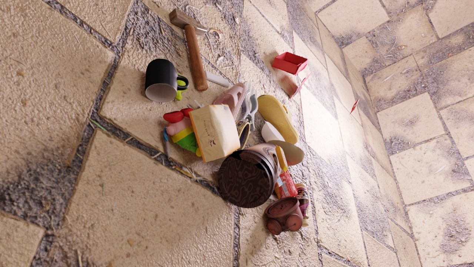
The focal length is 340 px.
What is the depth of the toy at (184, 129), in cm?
93.2
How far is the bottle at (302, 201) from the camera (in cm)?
132.1
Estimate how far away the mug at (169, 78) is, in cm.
95.2
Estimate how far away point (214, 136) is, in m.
0.94
